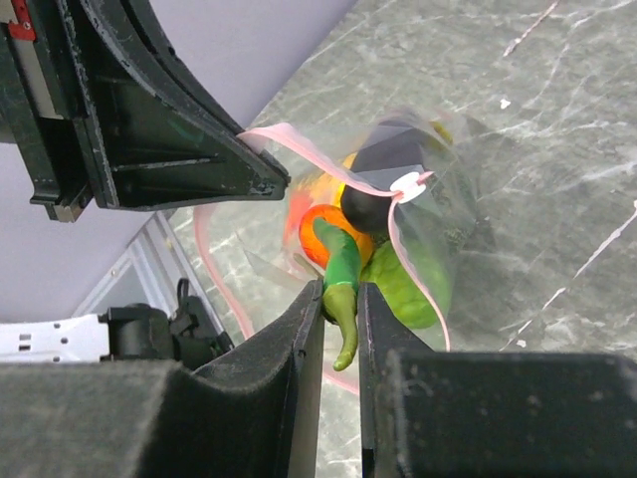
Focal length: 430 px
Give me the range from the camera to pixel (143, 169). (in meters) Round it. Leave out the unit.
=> 0.21
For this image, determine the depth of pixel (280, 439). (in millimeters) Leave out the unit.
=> 64
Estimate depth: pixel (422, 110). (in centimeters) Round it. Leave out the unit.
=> 52
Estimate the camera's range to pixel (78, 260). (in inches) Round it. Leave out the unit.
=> 29
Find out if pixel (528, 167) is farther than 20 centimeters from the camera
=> yes
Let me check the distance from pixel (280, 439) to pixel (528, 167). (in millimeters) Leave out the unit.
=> 430
